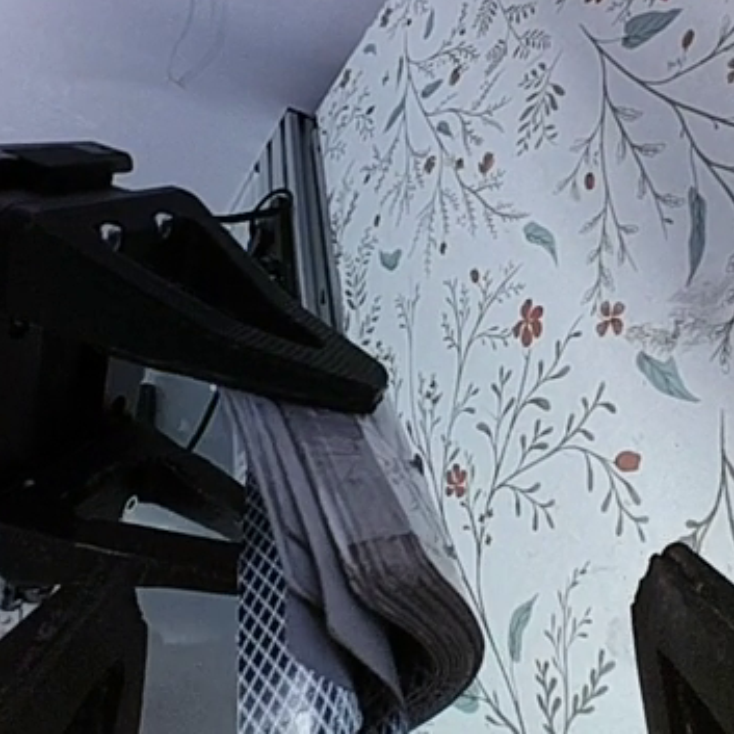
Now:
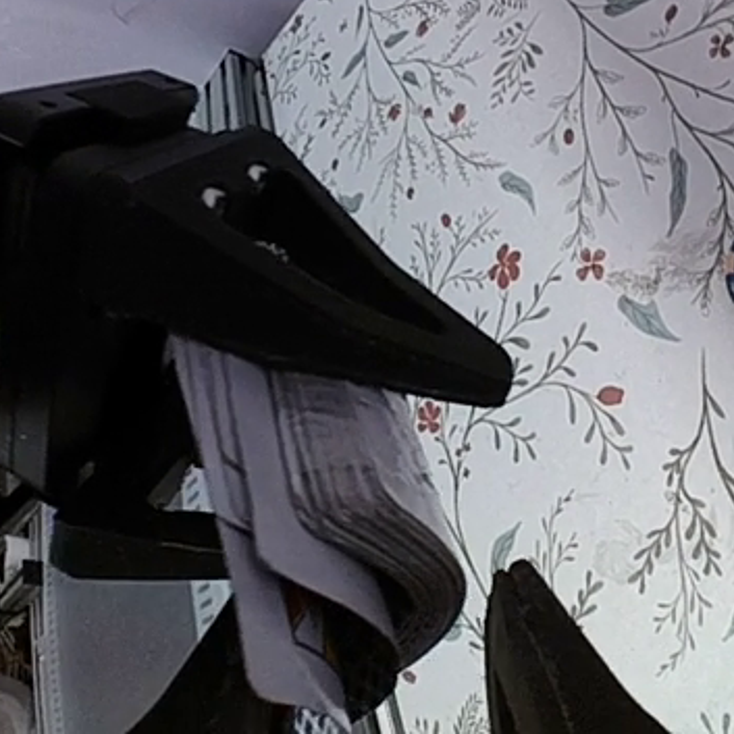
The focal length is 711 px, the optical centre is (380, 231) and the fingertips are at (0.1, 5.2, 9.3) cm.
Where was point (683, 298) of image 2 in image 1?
[702, 353]
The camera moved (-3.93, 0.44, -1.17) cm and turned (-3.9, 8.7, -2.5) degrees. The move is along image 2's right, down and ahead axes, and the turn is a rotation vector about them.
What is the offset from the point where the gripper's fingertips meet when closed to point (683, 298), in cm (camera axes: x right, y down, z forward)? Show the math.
Match in image 1: (702, 353)
Lens distortion: noticeable, but triangulation still works here
Corrected for the turn = (702, 353) rotated by (3.9, -8.7, 2.5) degrees = (573, 309)
Disparity in x = 573 - 683 = -110 px
Pixels from centre = 573 - 380 = 193 px
Depth = (focal length * move right - pixels from centre * move ahead) / disparity = (711 * (-3.93) - 193 * (-1.17)) / (-110) = (-2794.23 - (-225.81)) / (-110) = -2568.42 / (-110) = 23.3 cm
Right of the camera: about 10.6 cm
Down from the camera: about 2.3 cm
Offset = (right, down, depth) - fingertips = (10.6, 2.3, 23.3) - (0.1, 5.2, 9.3) = (10.5, -2.9, 14.0) cm
Would the fingertips close on that exact spot? no
